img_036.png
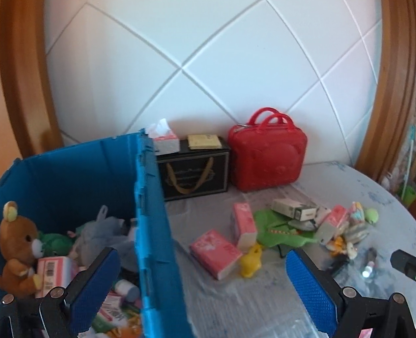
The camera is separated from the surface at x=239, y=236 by 48.8 cm.
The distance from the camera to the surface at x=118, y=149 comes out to 48.3 cm.
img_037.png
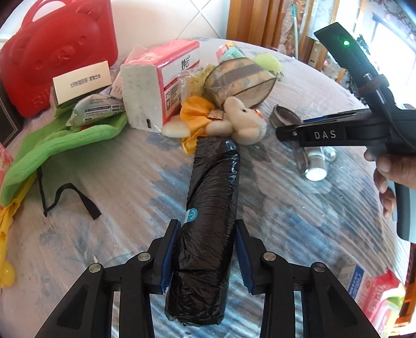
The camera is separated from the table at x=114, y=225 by 12.6 cm.
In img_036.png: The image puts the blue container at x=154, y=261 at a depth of 18.5 cm.
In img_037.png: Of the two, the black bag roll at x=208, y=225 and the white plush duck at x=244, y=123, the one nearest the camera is the black bag roll.
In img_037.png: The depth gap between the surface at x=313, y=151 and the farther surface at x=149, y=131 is 3.4 cm.
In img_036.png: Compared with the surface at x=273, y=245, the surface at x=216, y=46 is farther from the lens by 10.3 cm.
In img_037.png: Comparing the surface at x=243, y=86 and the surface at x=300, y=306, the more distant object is the surface at x=243, y=86.
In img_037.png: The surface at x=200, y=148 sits 13.9 cm from the camera.
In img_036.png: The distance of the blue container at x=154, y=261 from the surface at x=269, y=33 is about 77.7 cm.
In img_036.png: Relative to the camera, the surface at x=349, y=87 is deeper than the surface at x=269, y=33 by 19.9 cm.
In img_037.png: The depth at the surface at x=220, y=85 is 17.9 cm.
